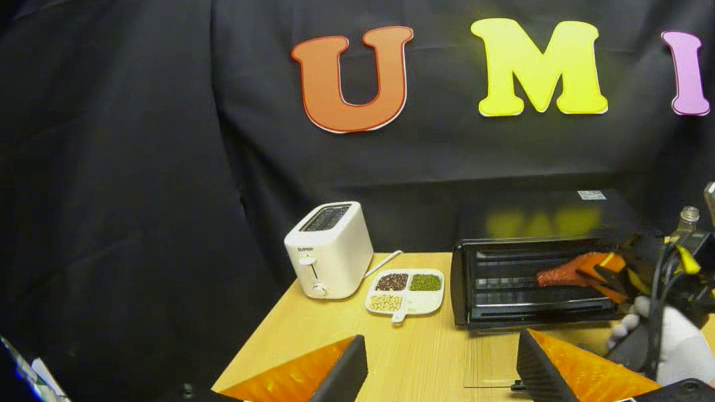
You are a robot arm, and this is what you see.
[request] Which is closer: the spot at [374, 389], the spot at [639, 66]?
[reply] The spot at [374, 389].
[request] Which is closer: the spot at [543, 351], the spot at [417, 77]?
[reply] The spot at [543, 351].
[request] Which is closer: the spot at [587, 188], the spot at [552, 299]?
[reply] The spot at [552, 299].
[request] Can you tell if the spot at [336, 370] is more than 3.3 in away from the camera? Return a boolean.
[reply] True
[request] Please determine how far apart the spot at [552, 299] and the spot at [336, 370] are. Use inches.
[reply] 17.9 in.
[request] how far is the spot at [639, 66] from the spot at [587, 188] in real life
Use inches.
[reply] 16.2 in.
